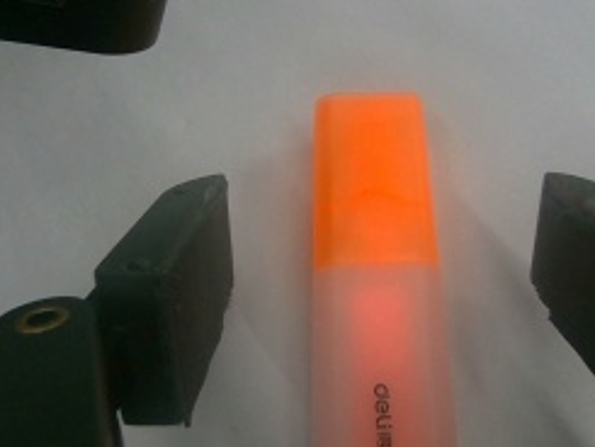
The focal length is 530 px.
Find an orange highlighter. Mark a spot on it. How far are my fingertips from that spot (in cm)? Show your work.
Where the fingertips would meet: pixel (388, 246), depth ≈ 11.2 cm
Orange highlighter: pixel (375, 300), depth ≈ 9.4 cm
Ahead = object depth - fingertip depth = 9.4 - 11.2 = -1.8 cm
Right of the fingertips ≈ -0.4 cm
Down from the fingertips ≈ 0.8 cm
Straight-line distance = √(ahead² + right² + down²) = √((-1.8)² + (-0.4)² + 0.8²) = 2.0 cm
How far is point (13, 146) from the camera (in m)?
0.129
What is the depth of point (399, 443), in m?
0.084
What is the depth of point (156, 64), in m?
0.140
